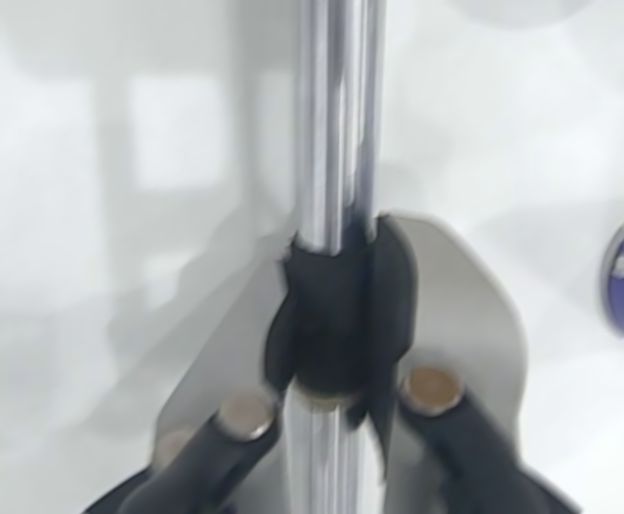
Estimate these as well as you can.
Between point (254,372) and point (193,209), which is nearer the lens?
point (254,372)
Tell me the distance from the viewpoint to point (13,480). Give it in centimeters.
14.4
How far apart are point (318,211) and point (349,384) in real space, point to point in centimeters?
3.6
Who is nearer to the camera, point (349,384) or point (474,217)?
point (349,384)
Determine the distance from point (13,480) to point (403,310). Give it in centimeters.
10.7
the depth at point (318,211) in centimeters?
11.2
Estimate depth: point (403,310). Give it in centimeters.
9.9
